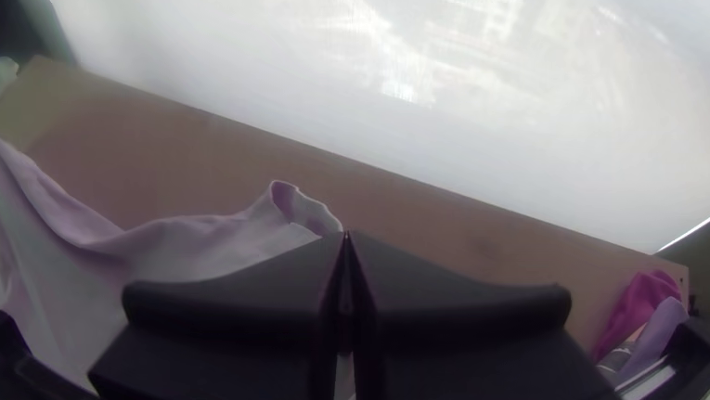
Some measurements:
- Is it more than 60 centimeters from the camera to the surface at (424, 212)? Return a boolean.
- false
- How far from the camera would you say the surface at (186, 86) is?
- 43.9 centimeters
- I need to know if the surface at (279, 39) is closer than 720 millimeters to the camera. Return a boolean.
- true
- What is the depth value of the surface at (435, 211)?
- 26.0 centimeters
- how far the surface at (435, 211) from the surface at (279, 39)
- 31.0 centimeters
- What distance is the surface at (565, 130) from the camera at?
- 34.4 centimeters
